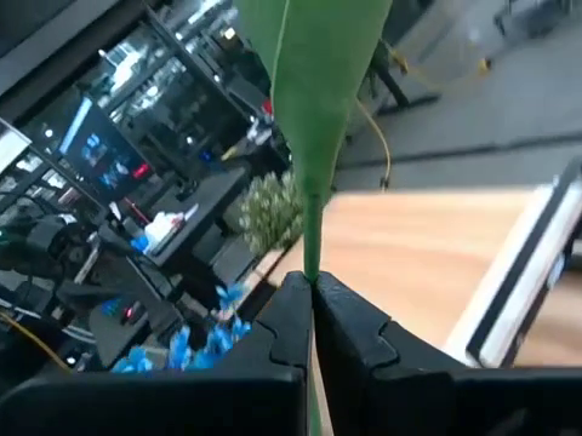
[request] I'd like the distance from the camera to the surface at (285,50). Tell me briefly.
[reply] Along the camera's viewing axis, the surface at (285,50) is 0.08 m out.
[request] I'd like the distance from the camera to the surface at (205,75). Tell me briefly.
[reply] Along the camera's viewing axis, the surface at (205,75) is 3.70 m out.
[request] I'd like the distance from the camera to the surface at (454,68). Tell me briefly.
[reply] Along the camera's viewing axis, the surface at (454,68) is 3.38 m out.
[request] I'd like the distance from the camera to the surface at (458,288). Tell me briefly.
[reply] Along the camera's viewing axis, the surface at (458,288) is 0.37 m out.
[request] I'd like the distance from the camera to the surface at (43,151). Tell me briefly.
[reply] Along the camera's viewing axis, the surface at (43,151) is 3.25 m out.
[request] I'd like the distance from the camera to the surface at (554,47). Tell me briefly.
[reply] Along the camera's viewing axis, the surface at (554,47) is 2.55 m out.
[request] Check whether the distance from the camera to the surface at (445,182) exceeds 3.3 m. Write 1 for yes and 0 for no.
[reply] 0
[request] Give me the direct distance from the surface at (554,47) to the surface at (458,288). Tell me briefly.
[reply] Between the surface at (554,47) and the surface at (458,288), the distance is 2.91 m.
